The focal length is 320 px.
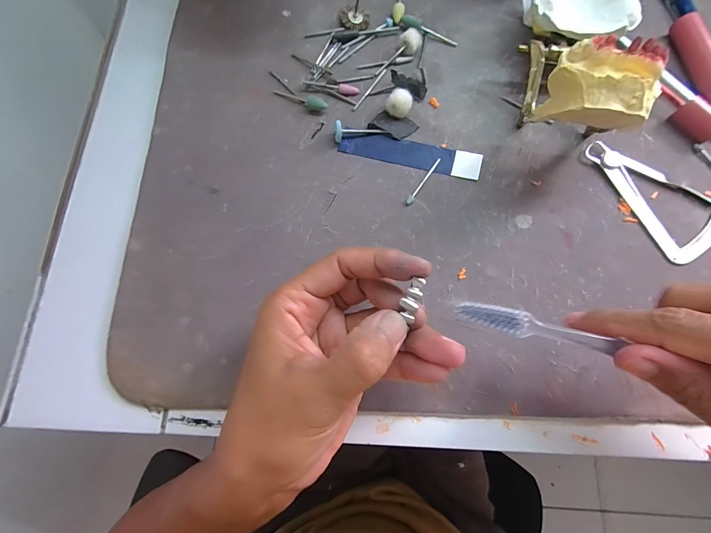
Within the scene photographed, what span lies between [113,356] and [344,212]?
0.18 m

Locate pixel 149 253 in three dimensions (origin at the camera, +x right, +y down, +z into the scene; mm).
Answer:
(-141, -9, 220)

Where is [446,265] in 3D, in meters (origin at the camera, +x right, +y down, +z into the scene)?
(0.061, 0.000, 0.215)

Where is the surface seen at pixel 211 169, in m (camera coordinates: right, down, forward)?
(-0.106, -0.072, 0.237)

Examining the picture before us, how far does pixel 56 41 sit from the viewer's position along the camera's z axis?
0.44 metres

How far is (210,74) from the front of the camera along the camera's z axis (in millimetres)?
261

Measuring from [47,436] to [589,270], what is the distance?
2.098 ft

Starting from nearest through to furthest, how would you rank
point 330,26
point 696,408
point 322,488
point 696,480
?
1. point 696,408
2. point 330,26
3. point 322,488
4. point 696,480

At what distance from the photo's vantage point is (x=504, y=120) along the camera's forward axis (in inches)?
9.47

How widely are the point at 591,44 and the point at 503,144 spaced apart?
0.07m

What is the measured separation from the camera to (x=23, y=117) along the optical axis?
40.3cm

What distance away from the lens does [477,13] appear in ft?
0.88

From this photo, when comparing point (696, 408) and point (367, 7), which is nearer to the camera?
point (696, 408)

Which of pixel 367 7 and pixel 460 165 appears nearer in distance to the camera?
pixel 460 165

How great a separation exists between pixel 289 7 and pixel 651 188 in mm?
311

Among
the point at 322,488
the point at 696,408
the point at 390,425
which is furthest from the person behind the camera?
the point at 322,488

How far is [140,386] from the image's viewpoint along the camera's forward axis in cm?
20.0

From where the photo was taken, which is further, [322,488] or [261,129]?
[322,488]

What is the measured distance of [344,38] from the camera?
260 mm

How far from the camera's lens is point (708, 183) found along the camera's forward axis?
0.734 feet

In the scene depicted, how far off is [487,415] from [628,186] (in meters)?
0.18

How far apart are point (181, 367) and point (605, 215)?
29.9 cm

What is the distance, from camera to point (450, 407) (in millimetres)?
193
